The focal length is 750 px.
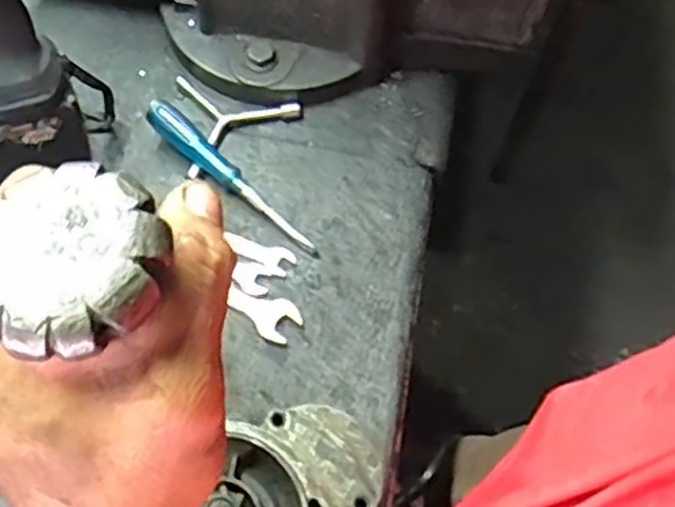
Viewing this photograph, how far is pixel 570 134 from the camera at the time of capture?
1787 mm

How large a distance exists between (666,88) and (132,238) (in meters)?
1.946

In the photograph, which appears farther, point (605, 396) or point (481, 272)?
point (481, 272)

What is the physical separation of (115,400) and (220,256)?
1.77 inches

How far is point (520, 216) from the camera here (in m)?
1.711

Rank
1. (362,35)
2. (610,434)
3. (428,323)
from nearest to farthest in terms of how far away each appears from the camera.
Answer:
(610,434) → (362,35) → (428,323)

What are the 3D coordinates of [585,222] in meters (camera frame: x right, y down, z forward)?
(0.528, -0.075, 1.732)

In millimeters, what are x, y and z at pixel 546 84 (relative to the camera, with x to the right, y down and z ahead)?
(481, -402, 1822)

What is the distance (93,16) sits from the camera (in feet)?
2.494

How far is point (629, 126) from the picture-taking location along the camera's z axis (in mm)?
1828

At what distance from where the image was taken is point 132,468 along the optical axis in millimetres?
190

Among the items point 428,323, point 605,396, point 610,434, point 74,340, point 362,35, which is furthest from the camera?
point 428,323

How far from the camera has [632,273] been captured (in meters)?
1.701

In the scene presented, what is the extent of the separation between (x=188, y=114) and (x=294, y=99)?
10.7 centimetres

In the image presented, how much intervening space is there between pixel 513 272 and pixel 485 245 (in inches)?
3.14

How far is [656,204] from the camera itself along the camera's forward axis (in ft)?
5.753

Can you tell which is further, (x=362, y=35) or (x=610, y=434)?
(x=362, y=35)

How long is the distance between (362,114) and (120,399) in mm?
580

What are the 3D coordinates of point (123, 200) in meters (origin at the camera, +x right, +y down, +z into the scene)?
(-0.052, -0.013, 0.178)

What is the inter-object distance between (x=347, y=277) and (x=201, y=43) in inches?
10.85

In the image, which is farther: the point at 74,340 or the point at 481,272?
the point at 481,272

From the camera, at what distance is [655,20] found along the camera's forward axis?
6.528ft

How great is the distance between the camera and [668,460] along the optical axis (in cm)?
35.5
